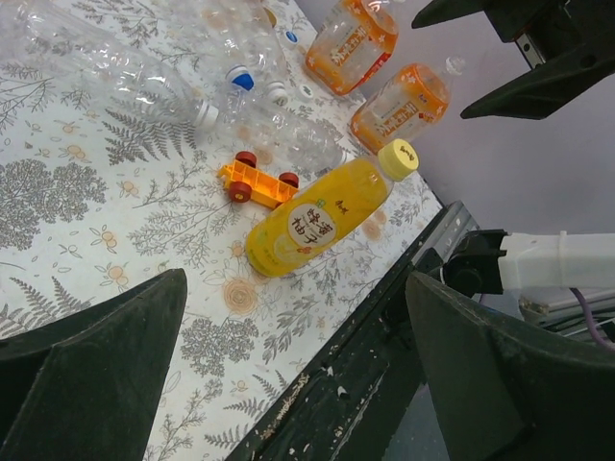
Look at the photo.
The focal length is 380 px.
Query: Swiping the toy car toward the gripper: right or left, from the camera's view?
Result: right
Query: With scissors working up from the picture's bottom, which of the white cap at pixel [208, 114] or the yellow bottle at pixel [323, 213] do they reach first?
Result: the yellow bottle
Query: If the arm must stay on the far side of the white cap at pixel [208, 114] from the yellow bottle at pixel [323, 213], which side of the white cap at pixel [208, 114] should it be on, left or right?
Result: left
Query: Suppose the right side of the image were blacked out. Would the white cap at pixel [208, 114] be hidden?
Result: no
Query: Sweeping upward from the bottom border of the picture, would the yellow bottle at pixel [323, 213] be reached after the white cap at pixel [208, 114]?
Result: no
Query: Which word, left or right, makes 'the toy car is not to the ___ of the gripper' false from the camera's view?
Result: left
